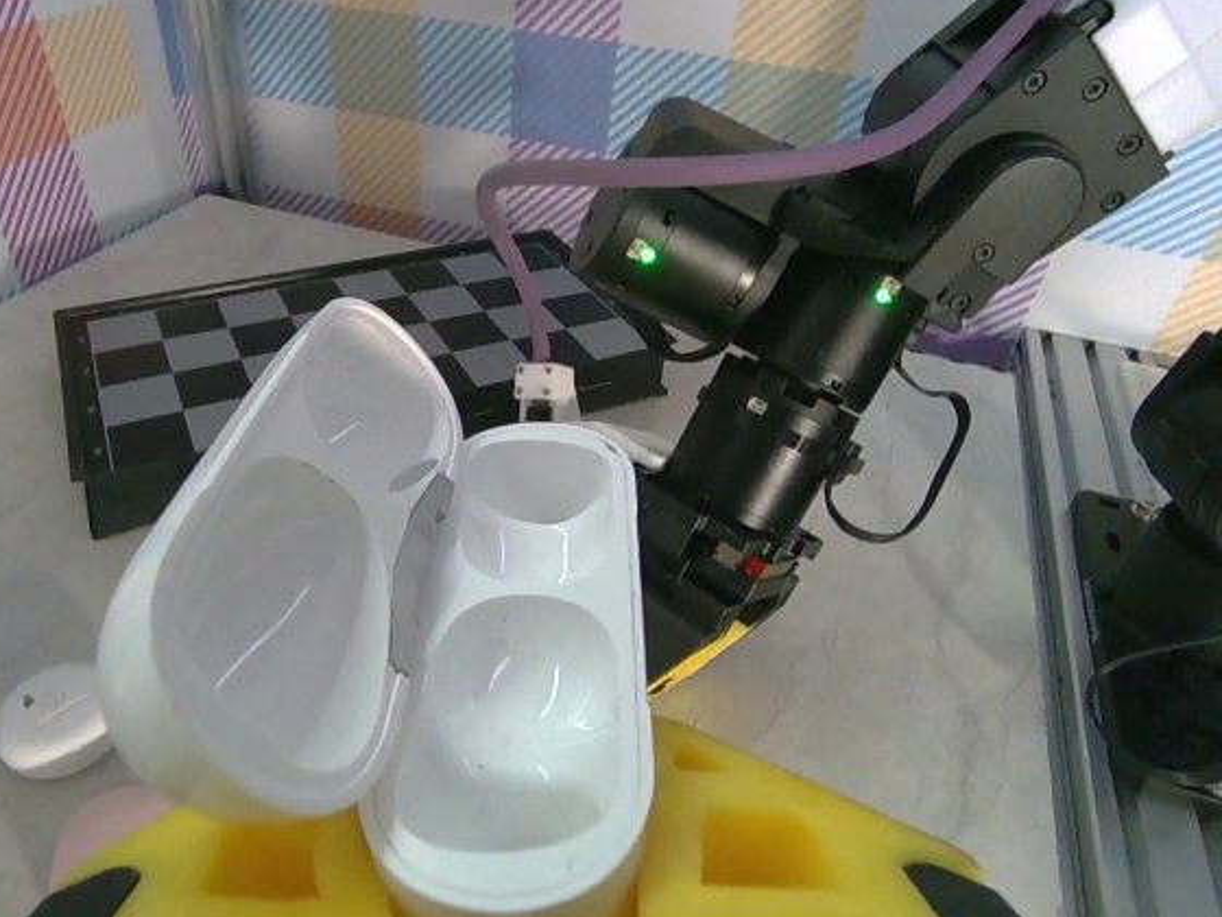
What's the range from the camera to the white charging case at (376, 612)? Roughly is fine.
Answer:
The white charging case at (376, 612) appears at a camera distance of 3 in.
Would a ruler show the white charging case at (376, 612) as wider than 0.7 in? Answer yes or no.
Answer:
Yes.
